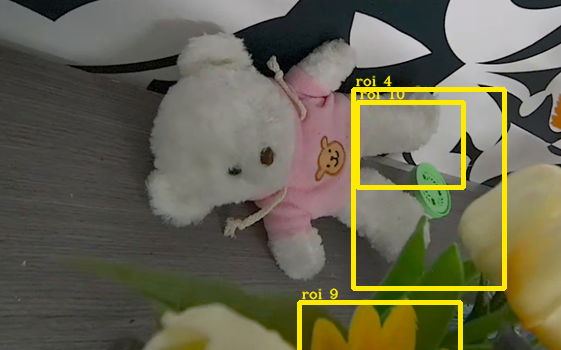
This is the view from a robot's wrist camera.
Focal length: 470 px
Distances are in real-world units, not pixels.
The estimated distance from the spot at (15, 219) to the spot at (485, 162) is 67.3 centimeters.
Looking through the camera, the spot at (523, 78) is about 56.2 centimeters away.
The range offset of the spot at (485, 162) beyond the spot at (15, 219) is 41.8 centimeters.
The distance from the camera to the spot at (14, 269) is 33.5 centimeters.
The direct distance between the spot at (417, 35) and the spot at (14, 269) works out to 39.3 centimeters.
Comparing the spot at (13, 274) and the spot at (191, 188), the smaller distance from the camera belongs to the spot at (13, 274).
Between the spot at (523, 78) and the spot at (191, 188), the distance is 43.2 centimeters.
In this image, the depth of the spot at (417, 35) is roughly 46.3 centimeters.
